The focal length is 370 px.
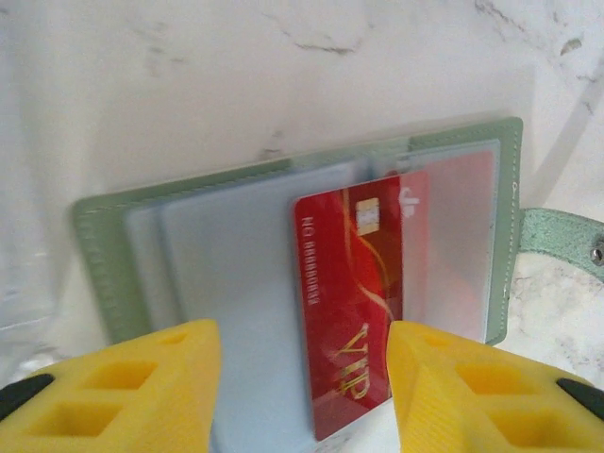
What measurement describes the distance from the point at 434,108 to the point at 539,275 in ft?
0.378

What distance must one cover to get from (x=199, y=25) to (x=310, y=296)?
80 millimetres

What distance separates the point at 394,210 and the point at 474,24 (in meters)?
0.074

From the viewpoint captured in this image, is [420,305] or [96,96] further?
[420,305]

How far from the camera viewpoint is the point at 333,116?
11.3cm

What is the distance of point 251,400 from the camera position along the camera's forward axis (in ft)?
0.405

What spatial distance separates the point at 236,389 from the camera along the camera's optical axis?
12.0cm

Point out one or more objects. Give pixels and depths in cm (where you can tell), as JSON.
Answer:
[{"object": "clear pocket", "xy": [453, 237]}, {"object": "marble table", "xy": [190, 85], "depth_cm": 9.3}]

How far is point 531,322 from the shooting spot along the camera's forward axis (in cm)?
19.4

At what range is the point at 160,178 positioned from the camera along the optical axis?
0.310ft

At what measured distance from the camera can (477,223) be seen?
0.477 feet

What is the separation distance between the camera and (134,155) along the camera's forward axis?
91mm

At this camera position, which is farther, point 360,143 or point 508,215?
point 508,215

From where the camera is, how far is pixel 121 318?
0.098 m

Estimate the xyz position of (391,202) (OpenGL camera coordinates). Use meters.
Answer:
(0.029, 0.007, -0.120)

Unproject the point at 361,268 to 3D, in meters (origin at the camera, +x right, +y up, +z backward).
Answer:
(0.020, -0.014, -0.119)

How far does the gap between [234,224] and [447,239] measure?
0.268ft

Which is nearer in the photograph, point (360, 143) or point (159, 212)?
point (159, 212)
